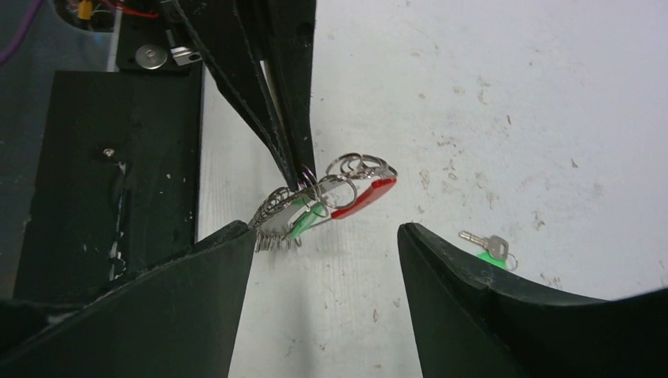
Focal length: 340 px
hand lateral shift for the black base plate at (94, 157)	left: 21.3 centimeters
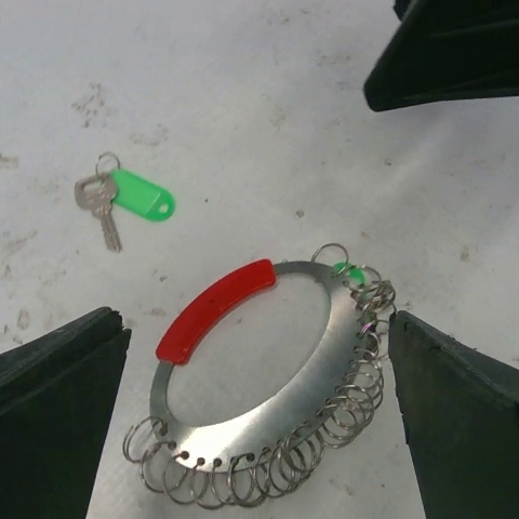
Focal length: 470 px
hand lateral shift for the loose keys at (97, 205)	left: 10.0 centimeters
